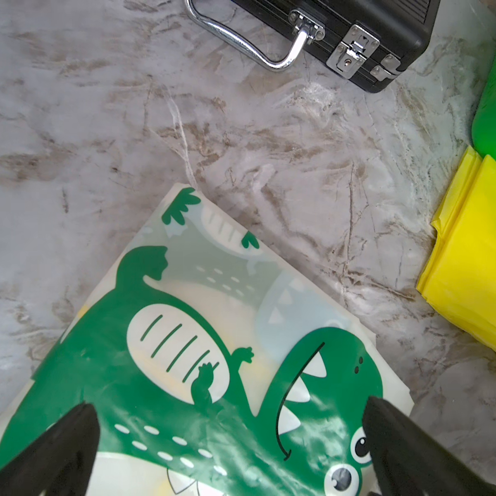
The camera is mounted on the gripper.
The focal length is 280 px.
Should you shift left or right to be lined up with the black case near (399, 21)? Right.
Looking at the image, how far left or right of the fingertips is the green dinosaur near (143, 360)? A rough figure will do. 50 millimeters to the left.
Report the depth value at the green dinosaur near (143, 360). A rough figure will do. About 159 millimeters.
